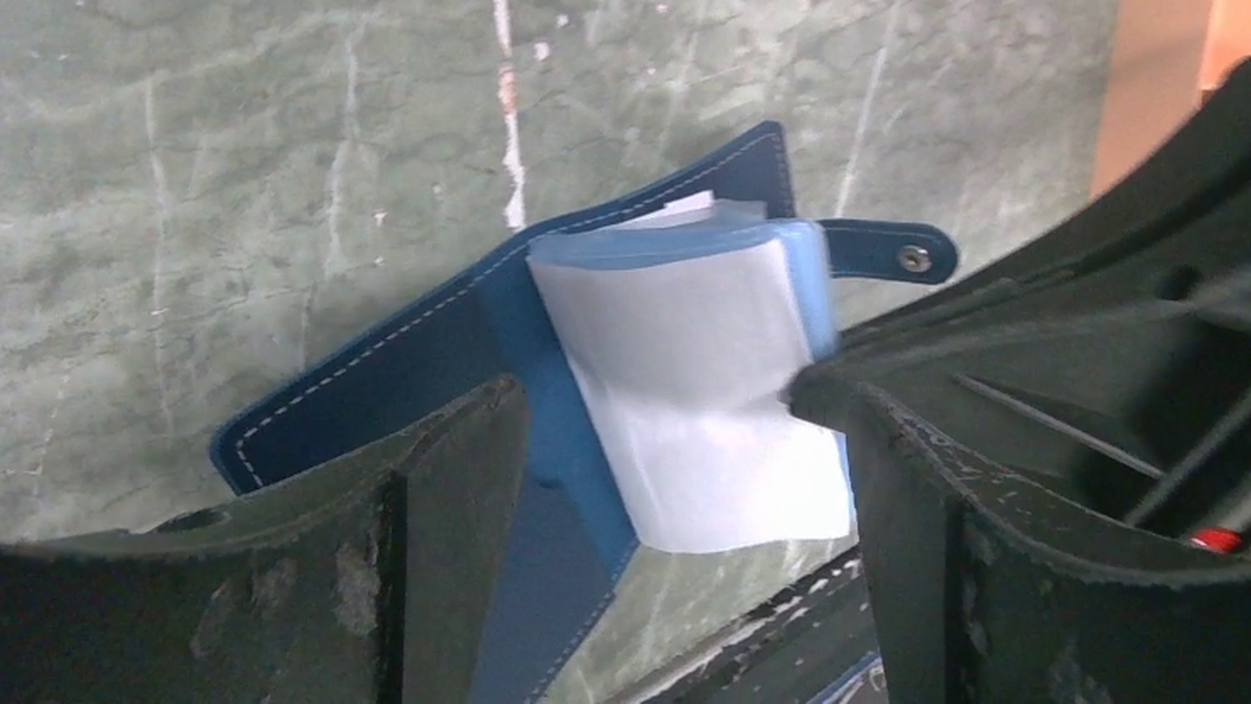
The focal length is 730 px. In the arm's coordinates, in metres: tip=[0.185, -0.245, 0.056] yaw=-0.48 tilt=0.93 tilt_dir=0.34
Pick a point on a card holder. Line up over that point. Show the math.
Card holder: pixel (470, 333)
Spot straight below the gripper: (604, 353)
Error right in the image: about -0.023 m
Error up in the image: about 0.005 m
Image right, in the arm's axes = (cos(yaw), sin(yaw)) = (cos(-0.48), sin(-0.48)) = (0.887, -0.462)
Image up, in the arm's axes = (-sin(yaw), cos(yaw)) = (0.462, 0.887)
Move = error right * image right + error up * image up = -0.023 * (0.887, -0.462) + 0.005 * (0.462, 0.887) = (-0.018, 0.015) m
Target = tip + move = (0.185, -0.245) + (-0.018, 0.015) = (0.167, -0.230) m
Distance to move = sqrt((-0.018)^2 + 0.015^2) = 0.023 m
Lined up to begin with (within 0.02 m)? 0.023 >= 0.02, so no
